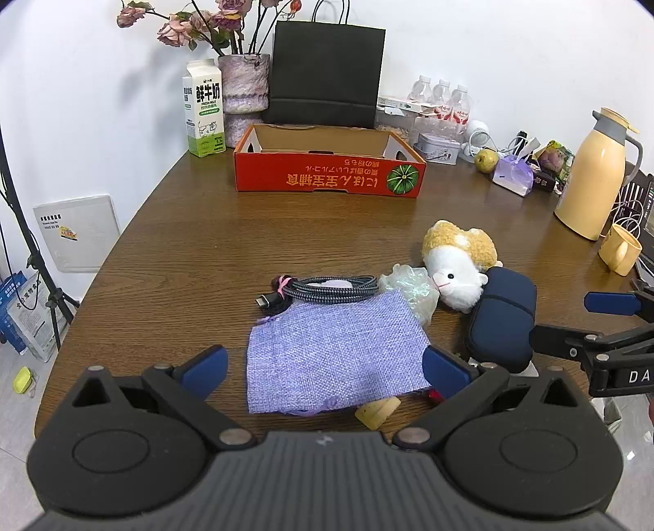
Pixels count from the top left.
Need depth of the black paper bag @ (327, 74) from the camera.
Approximately 59.8 centimeters.
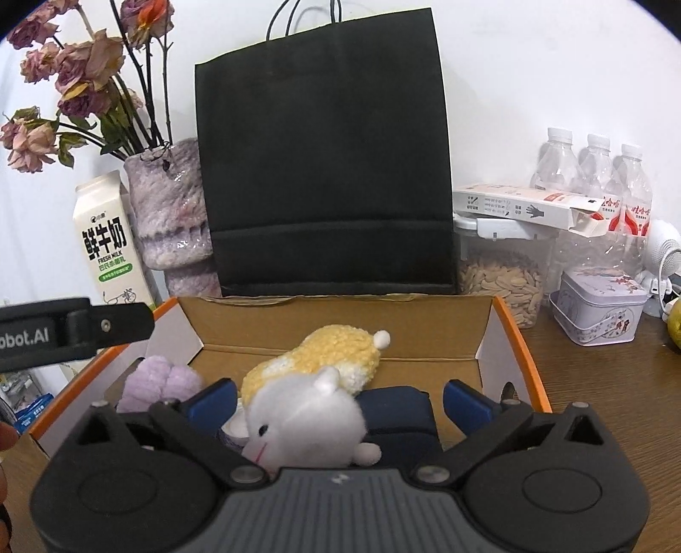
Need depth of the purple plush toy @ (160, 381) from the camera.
Approximately 19.7 centimeters.
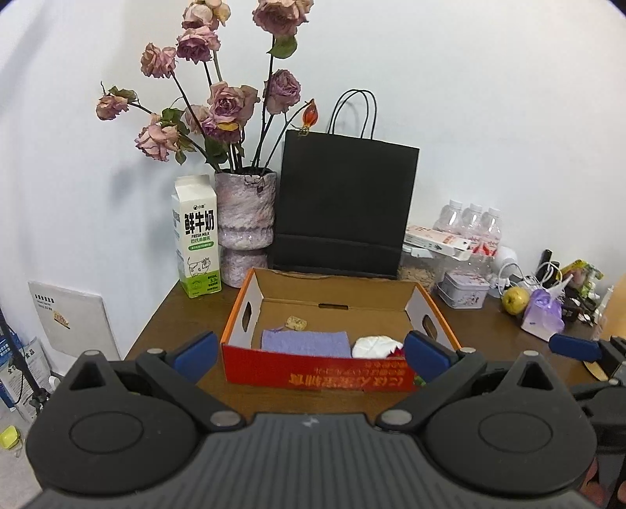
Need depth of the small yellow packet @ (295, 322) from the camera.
Approximately 49.8 centimeters.
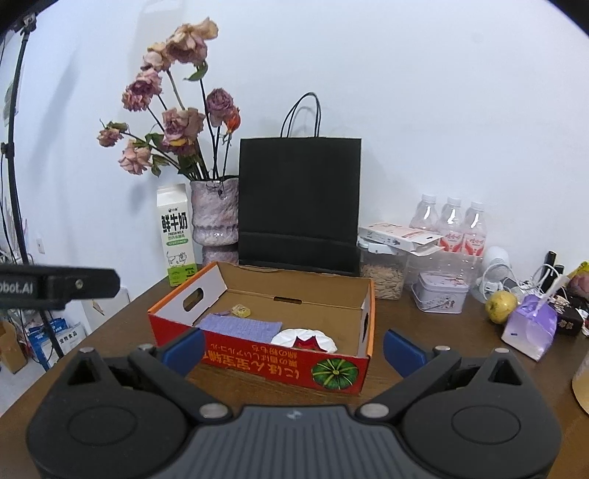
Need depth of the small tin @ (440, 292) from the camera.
Approximately 49.6 centimeters.
